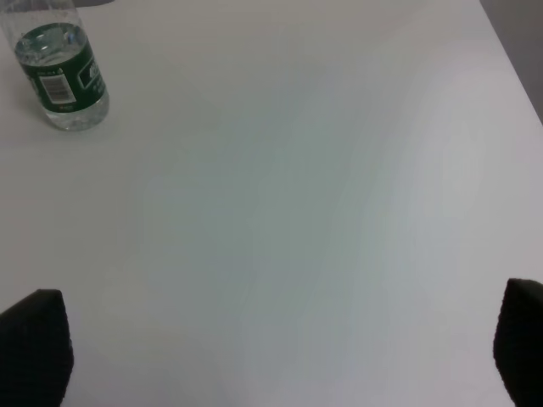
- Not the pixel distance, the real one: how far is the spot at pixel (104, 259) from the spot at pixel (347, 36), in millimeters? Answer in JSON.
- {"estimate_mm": 355}
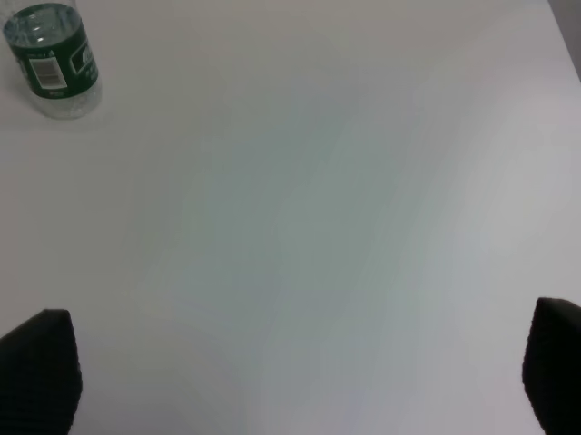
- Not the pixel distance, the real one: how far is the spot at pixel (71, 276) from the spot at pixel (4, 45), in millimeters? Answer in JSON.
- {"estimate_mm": 241}
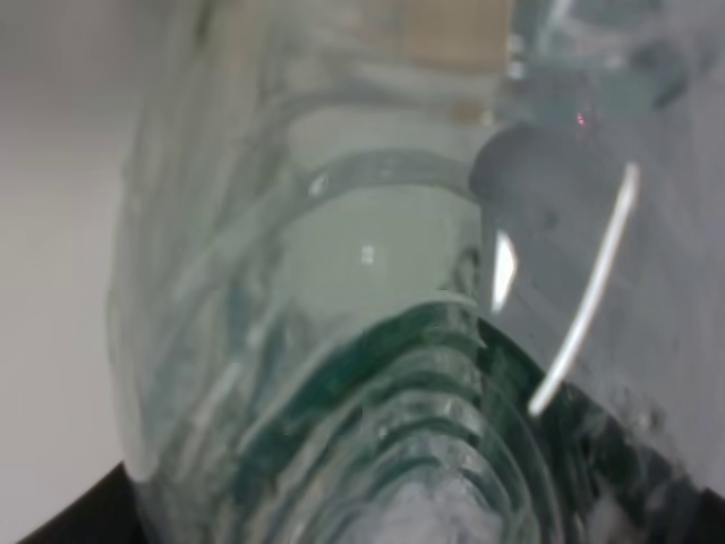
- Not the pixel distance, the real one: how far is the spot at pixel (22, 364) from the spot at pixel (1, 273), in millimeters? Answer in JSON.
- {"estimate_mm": 29}
